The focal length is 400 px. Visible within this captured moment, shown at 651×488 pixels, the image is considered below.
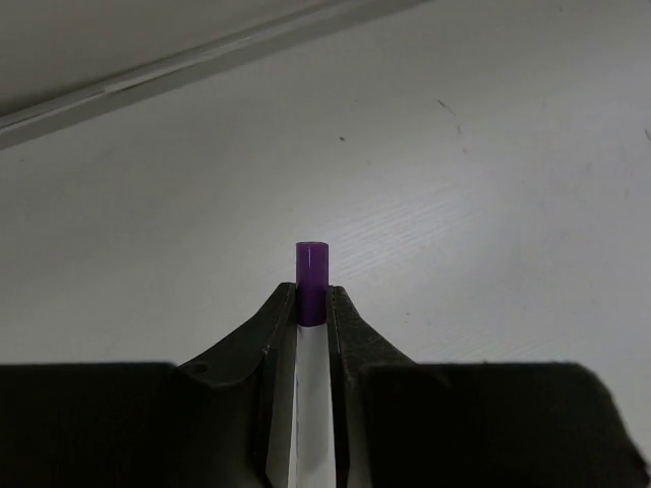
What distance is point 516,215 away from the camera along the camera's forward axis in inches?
13.83

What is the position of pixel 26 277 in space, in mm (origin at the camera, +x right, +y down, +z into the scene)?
(-264, 24, 345)

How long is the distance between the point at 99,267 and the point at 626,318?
453 millimetres

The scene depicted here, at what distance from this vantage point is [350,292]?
1.107ft

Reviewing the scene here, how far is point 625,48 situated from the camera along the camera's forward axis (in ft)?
1.275

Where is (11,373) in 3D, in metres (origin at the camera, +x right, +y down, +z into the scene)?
(-0.028, 0.011, 0.034)

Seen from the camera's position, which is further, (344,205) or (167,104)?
(167,104)

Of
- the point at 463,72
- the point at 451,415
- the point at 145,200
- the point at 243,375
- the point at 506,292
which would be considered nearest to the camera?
the point at 451,415

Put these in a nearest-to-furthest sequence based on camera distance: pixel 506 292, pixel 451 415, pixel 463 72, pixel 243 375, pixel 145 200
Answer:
pixel 451 415 < pixel 243 375 < pixel 506 292 < pixel 145 200 < pixel 463 72

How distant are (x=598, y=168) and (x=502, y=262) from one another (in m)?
0.131

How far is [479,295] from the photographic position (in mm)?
336

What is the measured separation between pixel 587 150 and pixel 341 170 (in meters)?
0.229

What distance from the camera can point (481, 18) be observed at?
39.9 cm

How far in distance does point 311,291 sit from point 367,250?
0.216m

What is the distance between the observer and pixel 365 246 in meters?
0.346

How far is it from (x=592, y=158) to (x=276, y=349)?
15.39 inches

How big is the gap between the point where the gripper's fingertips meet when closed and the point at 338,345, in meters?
0.062

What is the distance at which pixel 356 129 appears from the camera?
37.2 centimetres

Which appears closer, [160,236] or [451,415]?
[451,415]

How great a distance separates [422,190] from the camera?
35.7cm

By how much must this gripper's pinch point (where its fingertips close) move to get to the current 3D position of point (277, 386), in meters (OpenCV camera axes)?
(-0.005, 0.013, -0.065)

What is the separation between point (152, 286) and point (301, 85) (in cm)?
23.2

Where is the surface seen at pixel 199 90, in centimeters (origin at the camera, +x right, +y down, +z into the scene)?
(-12.5, -15.5, 38.5)

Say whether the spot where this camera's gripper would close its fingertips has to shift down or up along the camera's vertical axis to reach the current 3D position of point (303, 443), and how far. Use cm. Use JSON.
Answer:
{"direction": "down", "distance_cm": 5.6}

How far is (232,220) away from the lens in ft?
1.161

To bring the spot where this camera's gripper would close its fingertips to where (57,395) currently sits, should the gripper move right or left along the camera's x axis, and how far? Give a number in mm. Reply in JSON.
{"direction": "left", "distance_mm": 16}

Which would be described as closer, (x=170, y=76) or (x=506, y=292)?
(x=506, y=292)
